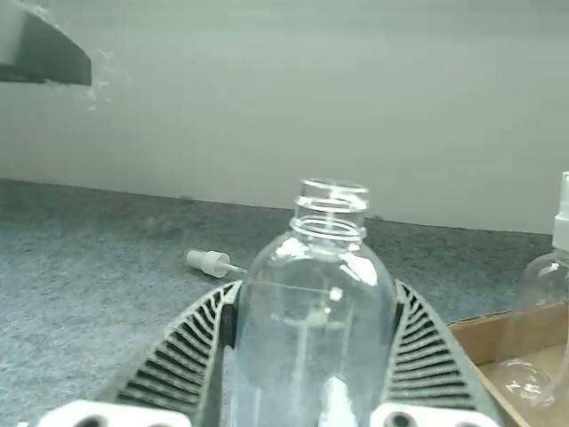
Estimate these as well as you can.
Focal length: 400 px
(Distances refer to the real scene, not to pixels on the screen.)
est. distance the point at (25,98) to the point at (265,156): 33.3 cm.
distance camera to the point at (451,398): 8.2 cm.
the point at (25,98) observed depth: 52.8 cm.
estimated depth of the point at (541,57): 37.2 cm.
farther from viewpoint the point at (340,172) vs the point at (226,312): The point at (340,172).
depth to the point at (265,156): 48.2 cm.
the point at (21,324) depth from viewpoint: 31.8 cm.
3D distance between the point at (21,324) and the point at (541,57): 50.6 cm.
